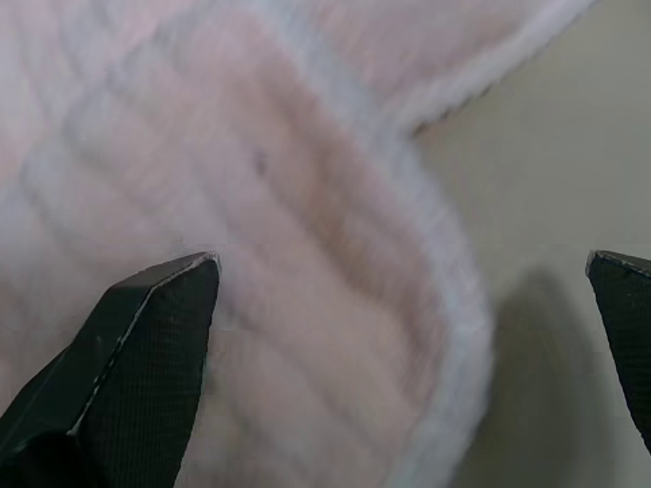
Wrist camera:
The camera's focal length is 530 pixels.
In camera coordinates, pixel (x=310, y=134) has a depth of 4.2 in.
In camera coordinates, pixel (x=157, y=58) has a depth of 4.6 in.
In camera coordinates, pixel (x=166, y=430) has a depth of 3.0 in.
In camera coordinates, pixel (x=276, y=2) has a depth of 4.4 in.
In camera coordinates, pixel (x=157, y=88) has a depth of 4.5 in.
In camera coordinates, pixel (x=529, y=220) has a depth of 4.5 in.
